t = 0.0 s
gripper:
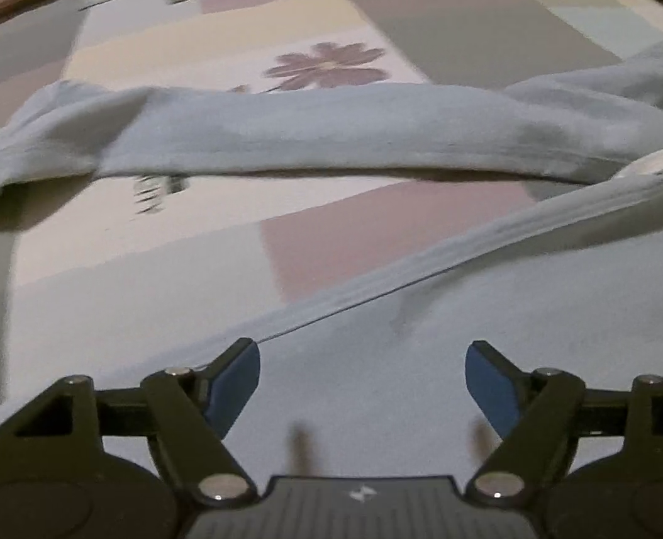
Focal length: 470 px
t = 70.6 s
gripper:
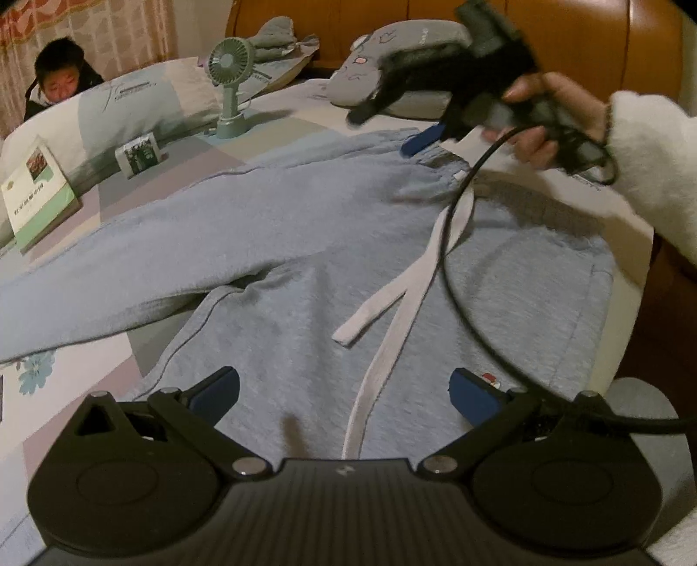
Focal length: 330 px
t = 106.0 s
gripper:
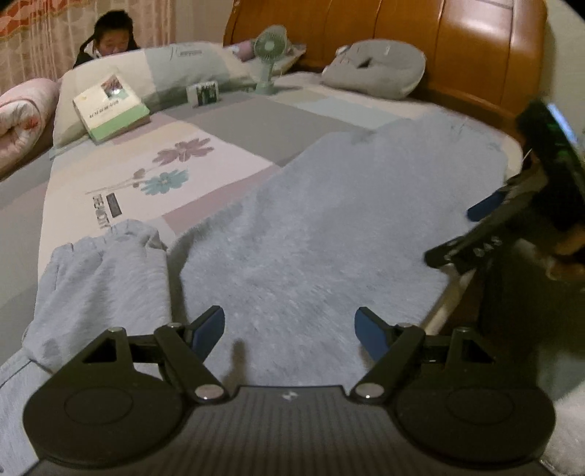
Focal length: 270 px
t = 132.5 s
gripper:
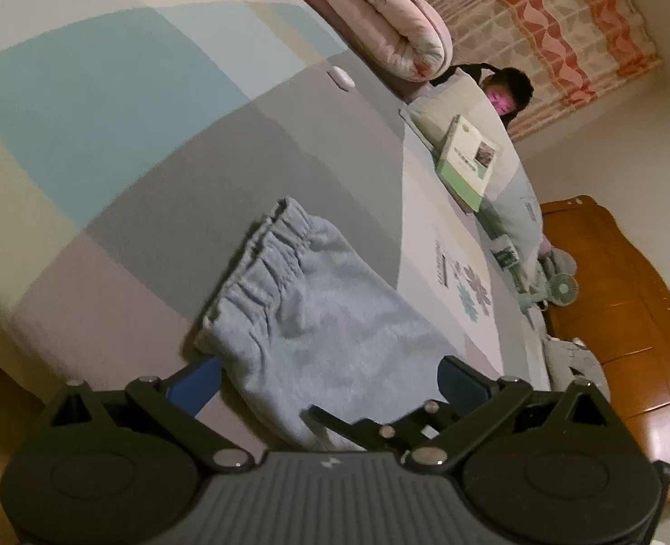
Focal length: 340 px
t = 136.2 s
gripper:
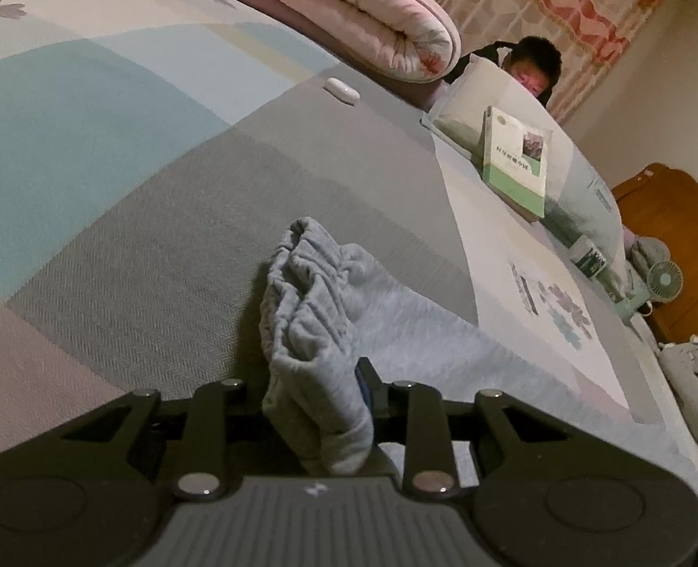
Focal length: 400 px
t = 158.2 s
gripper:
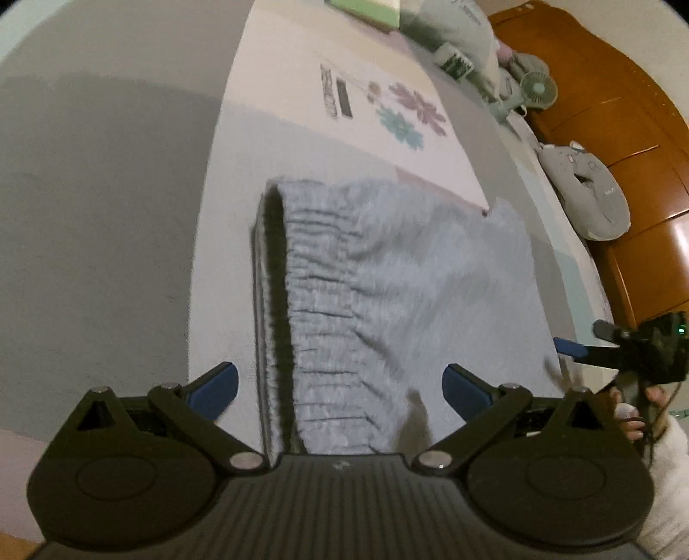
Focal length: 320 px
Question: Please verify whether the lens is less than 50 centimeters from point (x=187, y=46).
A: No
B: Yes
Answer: B

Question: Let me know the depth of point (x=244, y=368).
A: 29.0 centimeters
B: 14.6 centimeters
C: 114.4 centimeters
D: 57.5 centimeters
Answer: B

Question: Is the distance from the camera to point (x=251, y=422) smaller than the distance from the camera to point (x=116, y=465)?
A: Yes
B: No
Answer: B

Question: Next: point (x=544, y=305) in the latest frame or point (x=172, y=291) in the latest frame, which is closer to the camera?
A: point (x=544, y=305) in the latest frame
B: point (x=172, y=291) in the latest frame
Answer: B

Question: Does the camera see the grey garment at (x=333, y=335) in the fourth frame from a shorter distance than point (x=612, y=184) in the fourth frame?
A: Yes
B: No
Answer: A

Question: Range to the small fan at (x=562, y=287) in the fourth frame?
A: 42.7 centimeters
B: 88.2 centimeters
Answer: B

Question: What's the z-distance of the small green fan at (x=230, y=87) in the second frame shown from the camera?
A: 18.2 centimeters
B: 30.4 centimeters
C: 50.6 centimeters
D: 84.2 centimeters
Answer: C

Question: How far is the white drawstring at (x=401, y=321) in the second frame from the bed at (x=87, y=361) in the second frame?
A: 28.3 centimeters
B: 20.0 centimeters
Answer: A

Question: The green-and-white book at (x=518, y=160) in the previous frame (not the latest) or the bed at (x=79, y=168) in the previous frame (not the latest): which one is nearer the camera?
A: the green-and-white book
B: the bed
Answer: B

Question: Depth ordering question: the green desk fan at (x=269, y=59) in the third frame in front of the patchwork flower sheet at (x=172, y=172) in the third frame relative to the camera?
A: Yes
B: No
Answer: B

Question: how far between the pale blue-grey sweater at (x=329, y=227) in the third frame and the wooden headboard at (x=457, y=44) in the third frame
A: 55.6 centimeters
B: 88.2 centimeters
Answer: B

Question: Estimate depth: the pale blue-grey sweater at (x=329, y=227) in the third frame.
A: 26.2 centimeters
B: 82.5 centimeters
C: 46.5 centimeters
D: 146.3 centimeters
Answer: A

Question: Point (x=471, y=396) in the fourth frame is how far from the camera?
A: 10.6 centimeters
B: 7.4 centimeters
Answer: A

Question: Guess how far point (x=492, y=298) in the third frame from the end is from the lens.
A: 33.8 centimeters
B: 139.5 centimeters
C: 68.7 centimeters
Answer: C

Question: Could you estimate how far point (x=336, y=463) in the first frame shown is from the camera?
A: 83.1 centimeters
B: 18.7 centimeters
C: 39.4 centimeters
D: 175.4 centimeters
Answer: B

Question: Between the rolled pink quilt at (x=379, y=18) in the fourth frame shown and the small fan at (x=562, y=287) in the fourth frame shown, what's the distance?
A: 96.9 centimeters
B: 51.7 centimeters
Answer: A

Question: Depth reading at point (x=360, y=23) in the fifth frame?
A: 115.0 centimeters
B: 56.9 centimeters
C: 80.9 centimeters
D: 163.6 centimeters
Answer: C

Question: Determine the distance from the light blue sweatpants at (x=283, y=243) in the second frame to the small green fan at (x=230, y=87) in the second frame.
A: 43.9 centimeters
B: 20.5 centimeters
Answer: A

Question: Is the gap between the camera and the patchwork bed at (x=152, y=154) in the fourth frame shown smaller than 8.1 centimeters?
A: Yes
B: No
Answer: B

